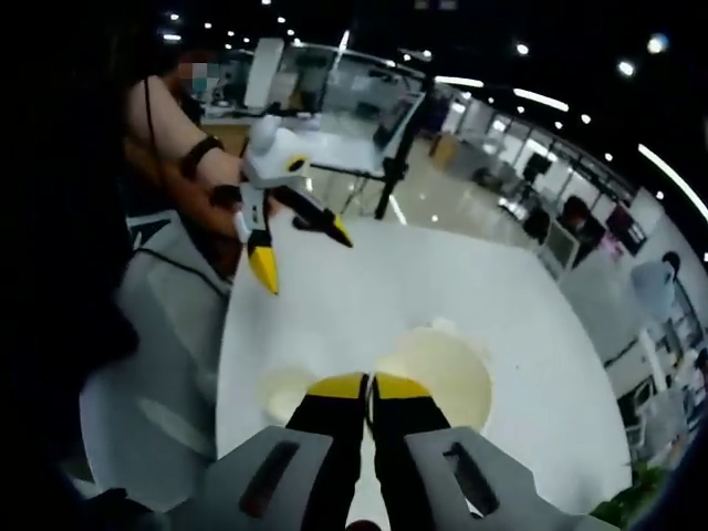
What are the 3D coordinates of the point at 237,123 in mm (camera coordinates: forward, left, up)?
(1347, 991, 1118)

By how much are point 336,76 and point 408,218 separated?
4.490 metres

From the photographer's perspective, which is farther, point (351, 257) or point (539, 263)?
point (539, 263)

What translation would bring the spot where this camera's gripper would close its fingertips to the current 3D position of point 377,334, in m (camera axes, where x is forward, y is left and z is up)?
(0.284, -0.009, -0.063)

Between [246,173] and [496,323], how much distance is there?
0.608 m

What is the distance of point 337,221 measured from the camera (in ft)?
1.143

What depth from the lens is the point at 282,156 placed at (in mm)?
239

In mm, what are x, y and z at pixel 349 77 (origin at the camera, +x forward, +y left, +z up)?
(4238, 414, 4565)

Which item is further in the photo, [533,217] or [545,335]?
[533,217]

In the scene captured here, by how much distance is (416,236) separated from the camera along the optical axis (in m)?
0.703

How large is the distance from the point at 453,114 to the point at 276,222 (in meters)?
5.704

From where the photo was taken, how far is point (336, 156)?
600 millimetres

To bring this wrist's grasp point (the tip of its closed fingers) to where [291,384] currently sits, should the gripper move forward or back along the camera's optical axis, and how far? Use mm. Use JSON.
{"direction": "forward", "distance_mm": 155}

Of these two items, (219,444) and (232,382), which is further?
(232,382)

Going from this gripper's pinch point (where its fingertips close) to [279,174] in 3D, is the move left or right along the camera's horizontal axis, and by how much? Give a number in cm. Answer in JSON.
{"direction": "left", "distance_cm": 11.3}

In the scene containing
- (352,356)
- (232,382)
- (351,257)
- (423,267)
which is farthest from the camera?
(423,267)

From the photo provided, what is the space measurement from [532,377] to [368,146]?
33.84 inches

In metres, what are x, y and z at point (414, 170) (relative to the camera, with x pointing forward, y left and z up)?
(3.906, -0.861, 1.759)

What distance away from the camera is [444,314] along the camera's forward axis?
0.493 m

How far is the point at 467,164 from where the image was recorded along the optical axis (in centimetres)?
440.2

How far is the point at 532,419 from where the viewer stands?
33.2 cm

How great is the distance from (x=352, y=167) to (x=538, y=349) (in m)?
0.705

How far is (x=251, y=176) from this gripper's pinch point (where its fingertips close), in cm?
24.6

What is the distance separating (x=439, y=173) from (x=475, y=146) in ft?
4.070

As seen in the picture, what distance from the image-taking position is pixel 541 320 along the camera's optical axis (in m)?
0.596

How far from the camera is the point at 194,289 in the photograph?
0.293 m

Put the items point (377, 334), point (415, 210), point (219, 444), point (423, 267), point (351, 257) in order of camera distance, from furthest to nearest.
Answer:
1. point (415, 210)
2. point (423, 267)
3. point (351, 257)
4. point (377, 334)
5. point (219, 444)
